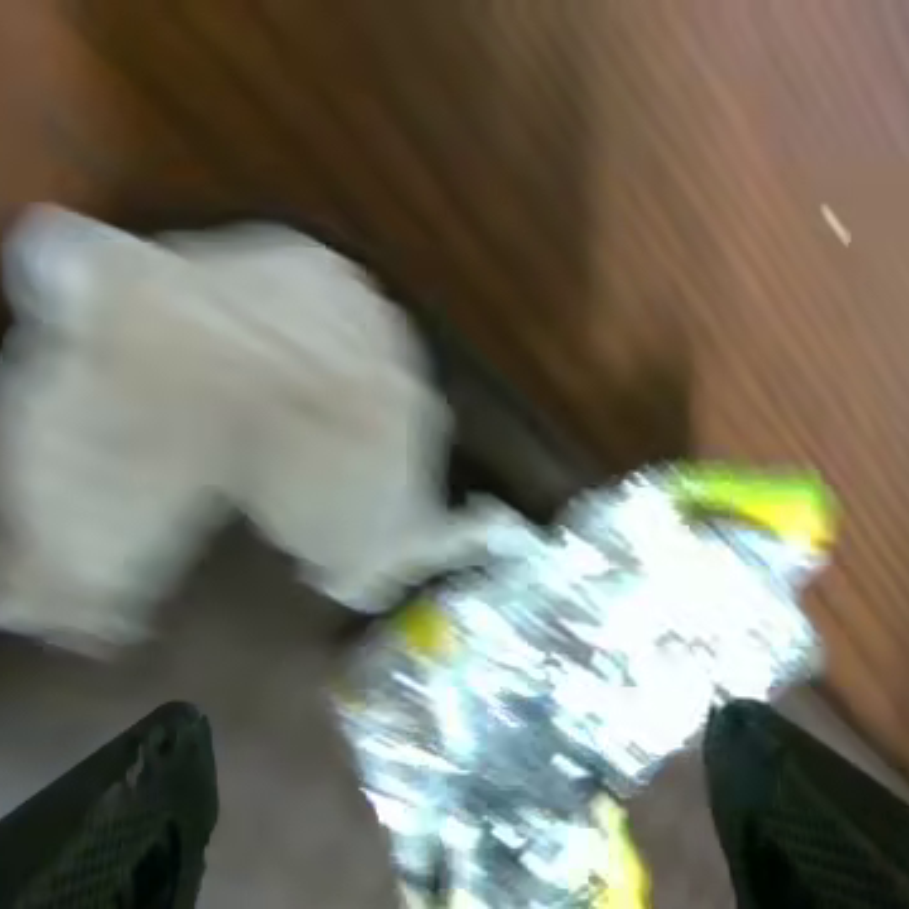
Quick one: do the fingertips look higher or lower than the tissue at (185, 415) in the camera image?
lower
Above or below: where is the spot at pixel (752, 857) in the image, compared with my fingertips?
below
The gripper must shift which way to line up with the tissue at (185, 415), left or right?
left
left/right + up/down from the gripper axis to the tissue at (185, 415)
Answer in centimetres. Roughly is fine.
3 to the left and 3 up
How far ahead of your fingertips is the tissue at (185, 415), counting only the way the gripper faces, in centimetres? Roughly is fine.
2
